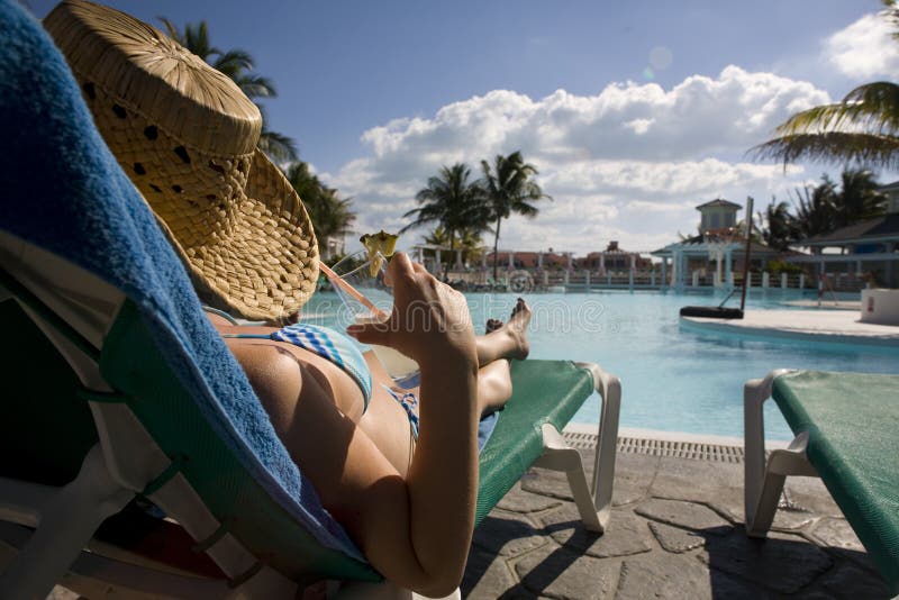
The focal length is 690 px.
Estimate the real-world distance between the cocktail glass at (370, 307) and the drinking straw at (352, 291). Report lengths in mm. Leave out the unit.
33
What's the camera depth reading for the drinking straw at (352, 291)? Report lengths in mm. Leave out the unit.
705
